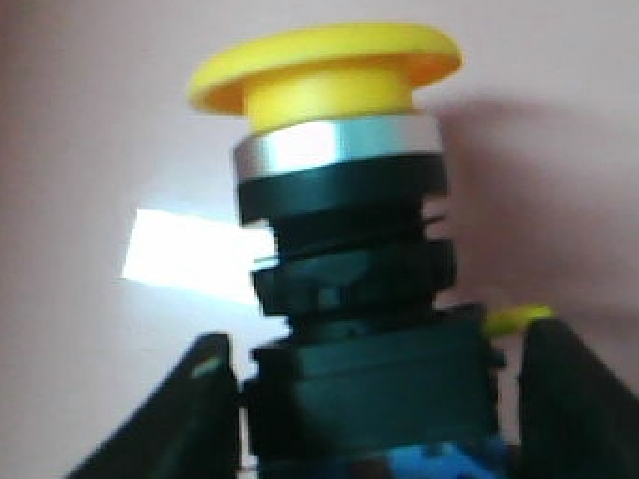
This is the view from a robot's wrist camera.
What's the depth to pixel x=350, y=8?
approx. 17.7 cm

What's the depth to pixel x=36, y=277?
approx. 18.5 cm

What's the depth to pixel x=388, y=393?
approx. 10.1 cm

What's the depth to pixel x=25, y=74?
approx. 18.6 cm

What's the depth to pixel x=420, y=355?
approx. 10.1 cm

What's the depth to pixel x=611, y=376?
approx. 9.9 cm

